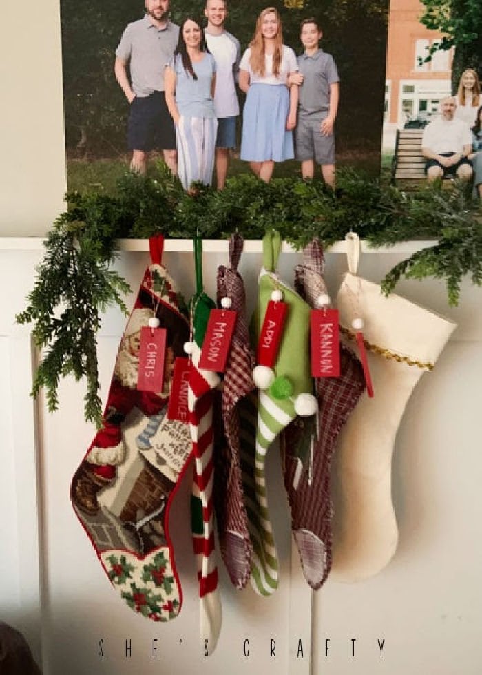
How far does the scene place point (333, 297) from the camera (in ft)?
3.59

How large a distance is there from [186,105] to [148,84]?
75 millimetres

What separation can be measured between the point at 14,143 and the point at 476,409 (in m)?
0.99

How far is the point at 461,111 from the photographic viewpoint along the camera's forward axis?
3.34 ft

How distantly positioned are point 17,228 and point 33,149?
147mm

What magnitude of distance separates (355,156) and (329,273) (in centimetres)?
21

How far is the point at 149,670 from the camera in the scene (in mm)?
1247

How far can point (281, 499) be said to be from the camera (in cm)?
116

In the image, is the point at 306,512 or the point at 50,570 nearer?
the point at 306,512

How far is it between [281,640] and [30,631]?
20.5 inches

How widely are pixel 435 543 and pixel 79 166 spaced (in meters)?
0.99

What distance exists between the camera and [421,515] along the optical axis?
1160 mm

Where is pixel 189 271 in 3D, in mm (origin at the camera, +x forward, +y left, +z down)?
(1098, 95, -123)

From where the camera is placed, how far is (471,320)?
3.57ft

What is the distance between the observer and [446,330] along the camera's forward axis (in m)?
0.97

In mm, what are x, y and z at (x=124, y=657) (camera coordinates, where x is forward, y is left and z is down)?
(1244, 245, 671)

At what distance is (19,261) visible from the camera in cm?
109

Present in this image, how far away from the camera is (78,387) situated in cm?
115

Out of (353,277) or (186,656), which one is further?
(186,656)

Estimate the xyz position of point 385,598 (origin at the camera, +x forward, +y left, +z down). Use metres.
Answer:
(1.20, -0.29, 0.53)

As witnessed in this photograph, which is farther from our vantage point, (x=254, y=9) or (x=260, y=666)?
(x=260, y=666)
